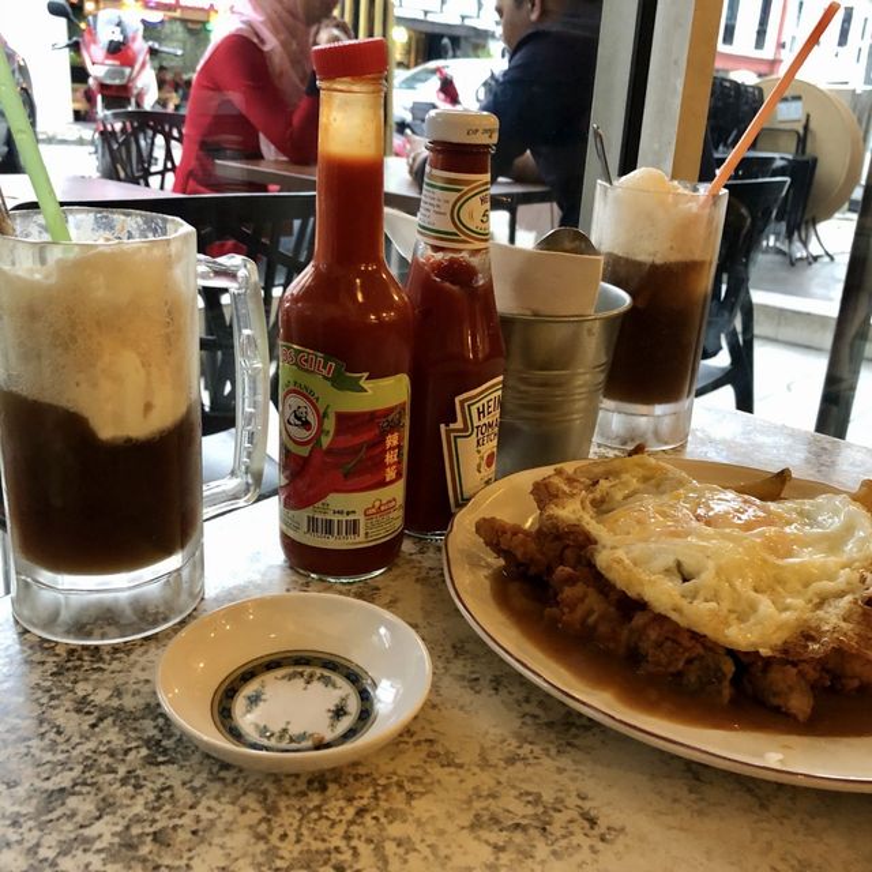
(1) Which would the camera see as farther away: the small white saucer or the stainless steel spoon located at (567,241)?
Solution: the stainless steel spoon
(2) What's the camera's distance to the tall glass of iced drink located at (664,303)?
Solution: 80.5 centimetres
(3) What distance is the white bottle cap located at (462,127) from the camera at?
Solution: 60.6 centimetres
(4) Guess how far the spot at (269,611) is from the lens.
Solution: 57.7 centimetres
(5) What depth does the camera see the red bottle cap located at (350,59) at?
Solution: 55.9 centimetres
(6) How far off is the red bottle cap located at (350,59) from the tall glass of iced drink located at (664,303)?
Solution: 30.7 centimetres
